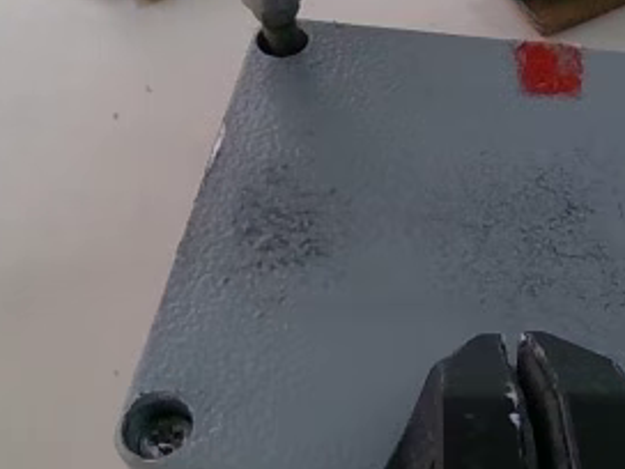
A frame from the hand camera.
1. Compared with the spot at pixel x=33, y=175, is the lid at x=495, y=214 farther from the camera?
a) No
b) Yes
a)
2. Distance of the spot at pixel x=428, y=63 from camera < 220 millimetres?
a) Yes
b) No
a)
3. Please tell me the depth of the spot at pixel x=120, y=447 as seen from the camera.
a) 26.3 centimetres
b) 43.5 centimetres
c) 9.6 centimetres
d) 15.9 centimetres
c)
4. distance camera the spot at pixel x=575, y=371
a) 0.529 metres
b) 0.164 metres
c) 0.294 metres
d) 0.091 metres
d)
